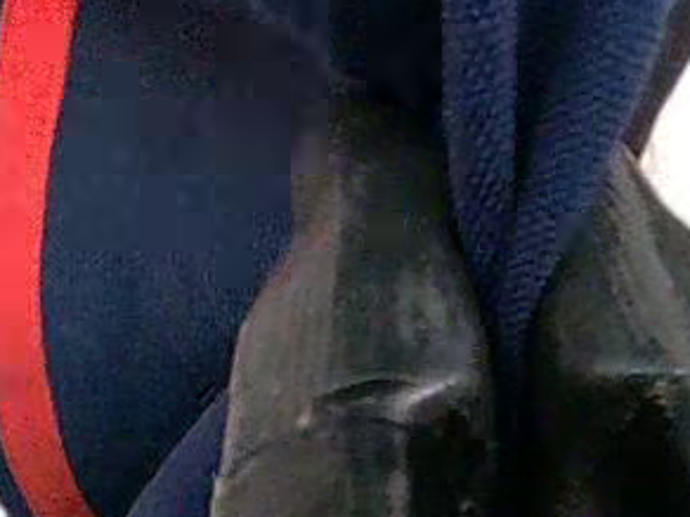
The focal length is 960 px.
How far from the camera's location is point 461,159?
0.207 ft

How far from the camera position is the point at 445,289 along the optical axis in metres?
0.060

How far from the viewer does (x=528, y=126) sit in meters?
0.063

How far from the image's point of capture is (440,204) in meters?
0.066

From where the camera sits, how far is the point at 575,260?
0.202ft

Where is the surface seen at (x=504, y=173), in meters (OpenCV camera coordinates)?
(0.010, -0.006, 0.063)

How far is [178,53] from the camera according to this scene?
4.40 inches

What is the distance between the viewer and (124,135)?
0.393 ft

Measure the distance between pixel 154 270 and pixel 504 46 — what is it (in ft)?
0.246

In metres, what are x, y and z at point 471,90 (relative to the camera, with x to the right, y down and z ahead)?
(0.008, -0.011, 0.062)

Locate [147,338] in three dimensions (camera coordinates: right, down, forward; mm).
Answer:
(-26, 11, 130)

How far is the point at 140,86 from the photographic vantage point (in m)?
0.116

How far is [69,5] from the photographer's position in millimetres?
113
